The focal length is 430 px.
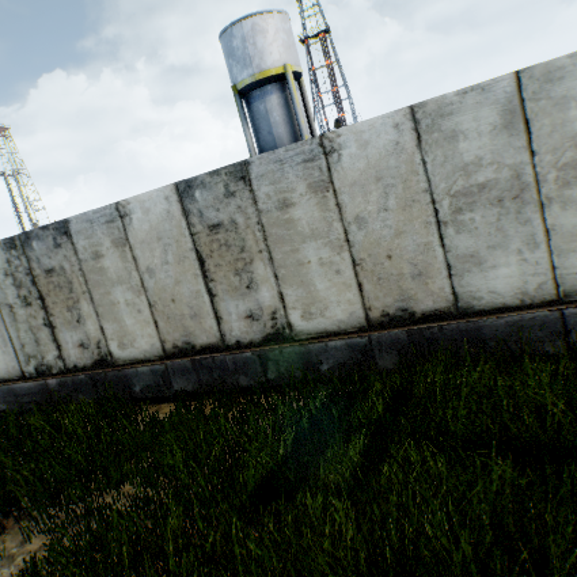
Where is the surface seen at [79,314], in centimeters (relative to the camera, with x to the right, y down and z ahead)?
(-406, 49, 811)

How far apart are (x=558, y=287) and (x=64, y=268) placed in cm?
796

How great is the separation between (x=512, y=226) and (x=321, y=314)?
283 cm

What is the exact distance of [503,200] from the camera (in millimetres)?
5737

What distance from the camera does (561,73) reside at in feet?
17.1

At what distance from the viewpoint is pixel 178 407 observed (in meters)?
7.49

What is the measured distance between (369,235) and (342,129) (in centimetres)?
152

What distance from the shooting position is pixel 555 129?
212 inches

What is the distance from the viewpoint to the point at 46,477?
20.5 ft

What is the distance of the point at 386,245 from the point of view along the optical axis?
626 cm

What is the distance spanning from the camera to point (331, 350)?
271 inches

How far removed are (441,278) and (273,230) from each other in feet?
8.18

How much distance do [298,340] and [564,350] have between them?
3469 mm

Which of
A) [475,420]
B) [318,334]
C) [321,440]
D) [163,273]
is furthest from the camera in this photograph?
[163,273]

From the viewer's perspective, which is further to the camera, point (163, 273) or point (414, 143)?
point (163, 273)

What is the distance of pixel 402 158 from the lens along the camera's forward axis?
5.89 meters

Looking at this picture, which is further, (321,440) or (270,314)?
(270,314)

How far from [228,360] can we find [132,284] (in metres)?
2.21

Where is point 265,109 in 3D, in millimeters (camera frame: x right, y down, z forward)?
(-1347, -9956, 23512)

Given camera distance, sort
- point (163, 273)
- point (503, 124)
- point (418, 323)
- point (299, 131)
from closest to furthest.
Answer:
point (503, 124) → point (418, 323) → point (163, 273) → point (299, 131)

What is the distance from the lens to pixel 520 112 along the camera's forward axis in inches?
213

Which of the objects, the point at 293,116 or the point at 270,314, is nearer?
the point at 270,314

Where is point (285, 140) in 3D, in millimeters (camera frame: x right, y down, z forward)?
(-229, -8264, 23803)
